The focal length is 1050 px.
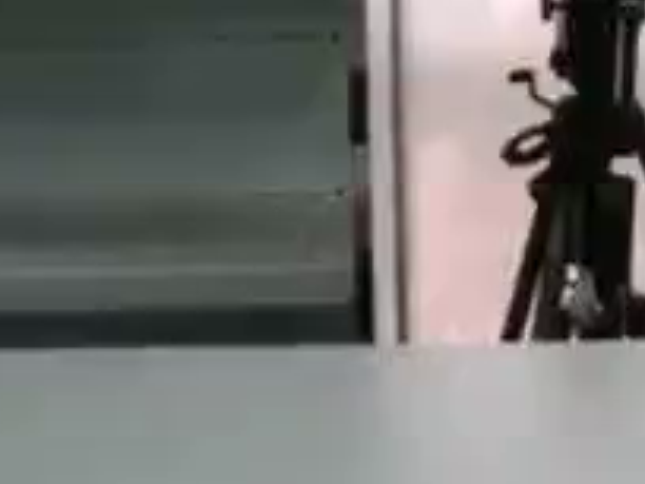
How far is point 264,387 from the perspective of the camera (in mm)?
546

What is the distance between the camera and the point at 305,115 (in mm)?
1409

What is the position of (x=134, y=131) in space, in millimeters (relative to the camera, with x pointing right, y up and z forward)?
(-235, 140, 1440)

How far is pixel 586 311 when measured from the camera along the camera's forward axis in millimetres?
1070

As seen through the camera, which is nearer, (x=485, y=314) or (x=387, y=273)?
(x=387, y=273)

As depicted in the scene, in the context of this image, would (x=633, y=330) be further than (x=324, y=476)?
Yes

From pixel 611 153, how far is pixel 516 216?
414mm

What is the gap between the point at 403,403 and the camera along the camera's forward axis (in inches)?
20.17

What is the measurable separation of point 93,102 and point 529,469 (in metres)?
1.114

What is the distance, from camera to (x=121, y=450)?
0.475 m

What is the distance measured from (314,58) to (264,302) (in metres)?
0.440

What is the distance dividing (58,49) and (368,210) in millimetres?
650

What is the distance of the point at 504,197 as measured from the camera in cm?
149.5

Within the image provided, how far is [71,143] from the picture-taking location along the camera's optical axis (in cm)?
145.4

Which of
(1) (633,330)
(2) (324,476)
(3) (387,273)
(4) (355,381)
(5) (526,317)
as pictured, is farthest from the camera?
(5) (526,317)

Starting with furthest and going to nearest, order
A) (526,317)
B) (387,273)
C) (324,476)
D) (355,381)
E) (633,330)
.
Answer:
1. (526,317)
2. (633,330)
3. (387,273)
4. (355,381)
5. (324,476)

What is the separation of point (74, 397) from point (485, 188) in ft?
3.333

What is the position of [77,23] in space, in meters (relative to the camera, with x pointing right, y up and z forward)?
(-0.299, 0.271, 1.425)

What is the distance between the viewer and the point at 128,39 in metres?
1.421

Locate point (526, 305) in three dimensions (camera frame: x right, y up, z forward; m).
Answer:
(0.270, -0.083, 1.358)

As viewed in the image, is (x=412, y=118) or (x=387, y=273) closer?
(x=387, y=273)

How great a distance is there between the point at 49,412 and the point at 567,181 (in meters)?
0.721

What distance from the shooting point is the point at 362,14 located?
915 millimetres
